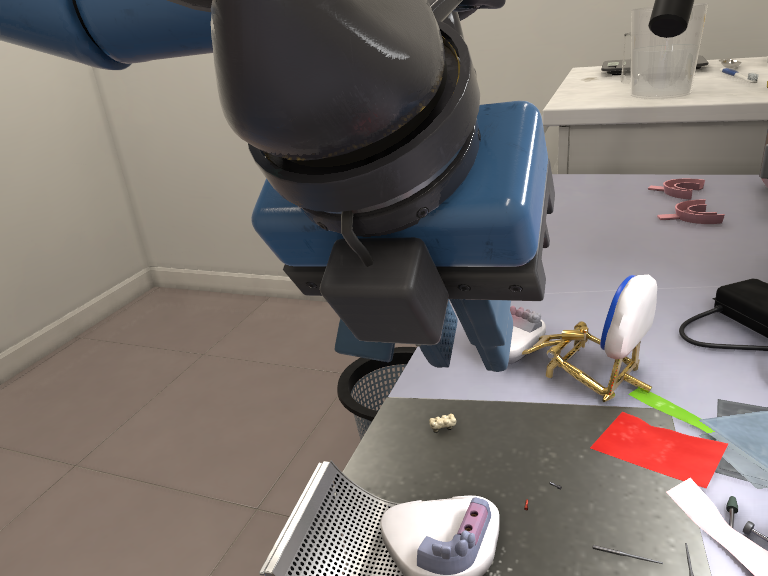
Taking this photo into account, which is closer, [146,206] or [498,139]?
[498,139]

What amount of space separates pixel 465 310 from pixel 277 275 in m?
2.35

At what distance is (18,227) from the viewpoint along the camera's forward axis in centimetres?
215.8

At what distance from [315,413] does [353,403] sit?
481mm

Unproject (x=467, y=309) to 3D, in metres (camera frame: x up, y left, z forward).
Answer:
(-0.009, -0.034, 0.238)

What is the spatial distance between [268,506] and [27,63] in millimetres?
1818

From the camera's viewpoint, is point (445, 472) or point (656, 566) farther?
point (445, 472)

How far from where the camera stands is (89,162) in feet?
7.96

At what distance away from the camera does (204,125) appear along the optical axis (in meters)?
2.34

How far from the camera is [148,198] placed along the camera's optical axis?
260.2cm

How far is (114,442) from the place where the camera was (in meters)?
1.76

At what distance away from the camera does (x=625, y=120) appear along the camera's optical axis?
3.325 ft

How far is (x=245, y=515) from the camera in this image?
1.45 metres

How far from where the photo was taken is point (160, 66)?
7.513ft

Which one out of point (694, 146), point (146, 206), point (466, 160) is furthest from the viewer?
point (146, 206)

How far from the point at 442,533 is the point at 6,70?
2.38 meters

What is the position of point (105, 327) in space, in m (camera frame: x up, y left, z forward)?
(-0.164, 1.159, 2.462)

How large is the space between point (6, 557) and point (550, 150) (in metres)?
1.87

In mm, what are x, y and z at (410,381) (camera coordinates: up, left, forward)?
(-80, -23, 506)

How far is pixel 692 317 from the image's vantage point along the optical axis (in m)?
0.55

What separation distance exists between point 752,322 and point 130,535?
4.666 feet

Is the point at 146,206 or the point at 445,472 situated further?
the point at 146,206

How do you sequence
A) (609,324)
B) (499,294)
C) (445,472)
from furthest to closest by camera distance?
(609,324) → (445,472) → (499,294)
